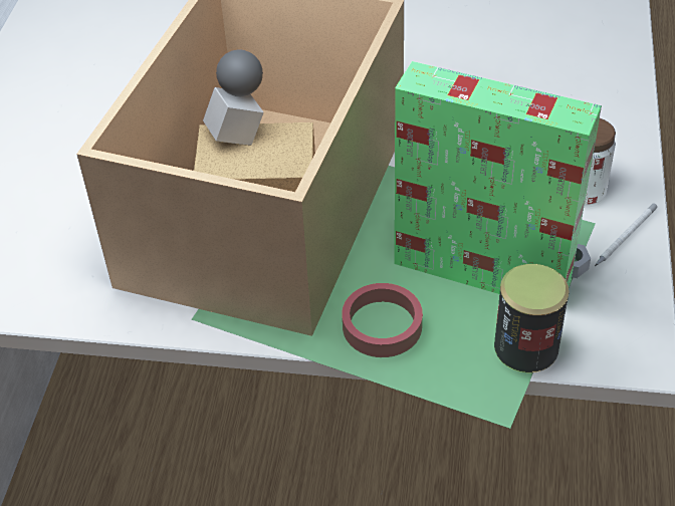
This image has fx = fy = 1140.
Prompt: Could you estimate how far the ball at (239, 72) is from the camera? Give it in feet. Leave out the unit.
Response: 4.5

Prompt: Could you estimate how far the can at (530, 317) is from the camera? Give it in feet. Leave out the unit.
Response: 4.0

Prompt: Could you estimate how far the surface at (511, 354) is from the camera? Give it in feet. Leave out the unit.
Response: 4.2

Prompt: Could you estimate how far the pen at (626, 234) is from the camera? Give it in feet. Leave out the unit.
Response: 4.7

Prompt: Could you estimate how far the surface at (70, 171) is from the camera? Give it in feet. Leave out the unit.
Response: 5.1

Prompt: Could you estimate how far the surface at (309, 117) is from the camera? Give it in feet. Leave out the unit.
Response: 5.3

Prompt: Looking at this photo, what's the depth of the surface at (416, 260)? Give it in feet. Leave out the unit.
Response: 4.6

